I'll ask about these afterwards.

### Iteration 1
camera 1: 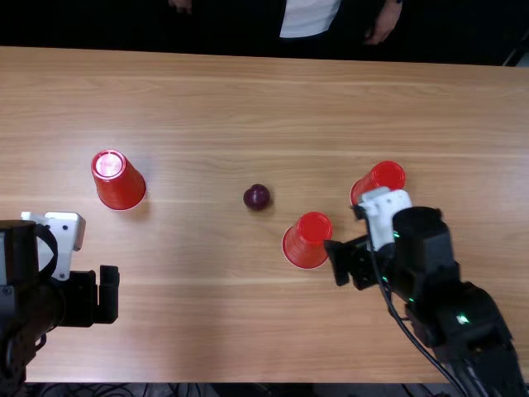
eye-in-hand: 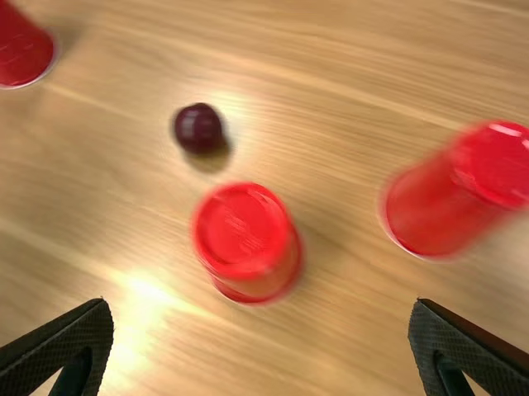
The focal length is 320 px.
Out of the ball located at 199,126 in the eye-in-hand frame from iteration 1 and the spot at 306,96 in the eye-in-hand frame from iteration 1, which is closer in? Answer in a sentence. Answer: The ball located at 199,126 in the eye-in-hand frame from iteration 1 is nearer the lens.
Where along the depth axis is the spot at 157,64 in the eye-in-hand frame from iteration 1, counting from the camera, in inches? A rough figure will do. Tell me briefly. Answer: Somewhere near 15 inches.

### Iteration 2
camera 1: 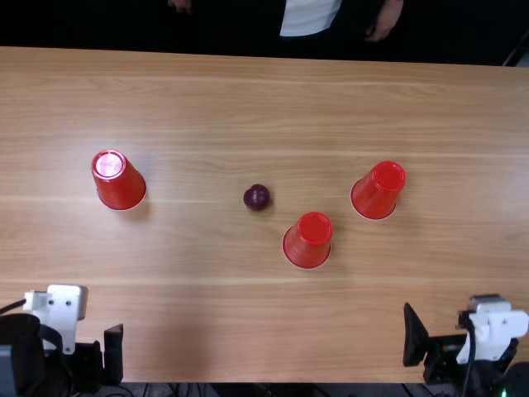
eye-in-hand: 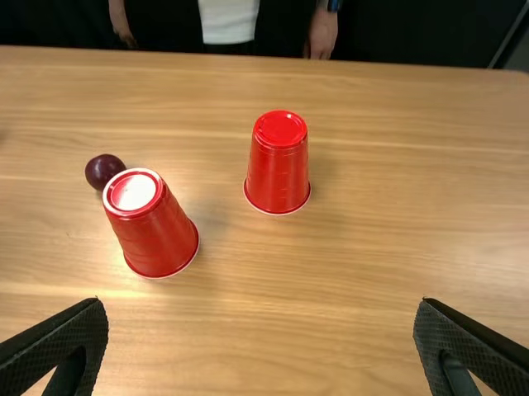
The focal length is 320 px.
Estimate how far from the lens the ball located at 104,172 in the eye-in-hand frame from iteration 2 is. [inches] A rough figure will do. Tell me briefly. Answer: About 17 inches from the camera.
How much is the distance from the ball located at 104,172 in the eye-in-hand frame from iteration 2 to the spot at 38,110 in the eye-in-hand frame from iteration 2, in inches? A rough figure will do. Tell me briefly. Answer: Roughly 10 inches in a straight line.
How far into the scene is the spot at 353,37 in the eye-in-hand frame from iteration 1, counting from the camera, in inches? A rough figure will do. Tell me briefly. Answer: 15 inches.
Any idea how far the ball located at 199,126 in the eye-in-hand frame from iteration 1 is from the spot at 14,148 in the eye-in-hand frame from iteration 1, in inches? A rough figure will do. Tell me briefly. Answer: Roughly 9 inches in a straight line.
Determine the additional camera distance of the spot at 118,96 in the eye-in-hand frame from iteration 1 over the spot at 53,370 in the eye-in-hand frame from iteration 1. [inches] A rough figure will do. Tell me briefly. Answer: 12 inches, approximately.
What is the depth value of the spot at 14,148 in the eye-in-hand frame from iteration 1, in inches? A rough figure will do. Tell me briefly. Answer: Looks like 14 inches.
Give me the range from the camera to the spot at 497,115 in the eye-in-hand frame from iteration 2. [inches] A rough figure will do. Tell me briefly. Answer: Looks like 22 inches.
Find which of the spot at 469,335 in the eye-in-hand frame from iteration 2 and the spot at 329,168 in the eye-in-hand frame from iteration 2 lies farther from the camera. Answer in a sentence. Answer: The spot at 329,168 in the eye-in-hand frame from iteration 2 is the more distant one.
